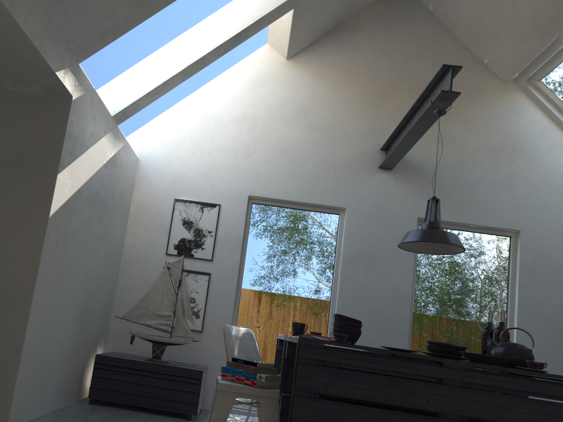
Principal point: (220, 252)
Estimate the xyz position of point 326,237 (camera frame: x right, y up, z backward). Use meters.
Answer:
(1.05, 0.15, -4.83)

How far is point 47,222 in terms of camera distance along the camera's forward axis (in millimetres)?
3032

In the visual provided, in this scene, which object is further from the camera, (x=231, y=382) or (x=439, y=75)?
(x=439, y=75)

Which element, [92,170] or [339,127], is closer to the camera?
[92,170]

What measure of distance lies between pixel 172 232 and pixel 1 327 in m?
2.17

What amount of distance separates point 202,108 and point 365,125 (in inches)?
66.4

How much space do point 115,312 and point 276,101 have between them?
2.72m

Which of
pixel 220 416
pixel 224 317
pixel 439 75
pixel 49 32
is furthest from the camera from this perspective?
pixel 224 317

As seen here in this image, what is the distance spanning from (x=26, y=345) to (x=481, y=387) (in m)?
2.52

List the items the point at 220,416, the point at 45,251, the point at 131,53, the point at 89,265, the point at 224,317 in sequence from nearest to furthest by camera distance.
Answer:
the point at 220,416 < the point at 45,251 < the point at 89,265 < the point at 224,317 < the point at 131,53

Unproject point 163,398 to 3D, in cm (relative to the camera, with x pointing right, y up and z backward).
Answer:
(-49, -120, -395)

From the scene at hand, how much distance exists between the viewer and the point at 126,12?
10.0 ft

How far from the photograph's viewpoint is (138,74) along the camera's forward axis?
4031mm

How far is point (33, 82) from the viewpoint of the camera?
3040mm

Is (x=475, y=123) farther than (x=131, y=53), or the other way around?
(x=131, y=53)

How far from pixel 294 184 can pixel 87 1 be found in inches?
105

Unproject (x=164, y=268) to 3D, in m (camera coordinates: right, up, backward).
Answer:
(-0.52, -0.15, -4.31)

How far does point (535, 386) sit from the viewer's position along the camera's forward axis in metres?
2.23

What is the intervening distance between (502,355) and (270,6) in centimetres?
321

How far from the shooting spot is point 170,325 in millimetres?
4224

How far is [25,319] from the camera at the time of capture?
2939 millimetres

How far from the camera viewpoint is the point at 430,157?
190 inches

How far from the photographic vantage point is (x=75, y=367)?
12.7 feet
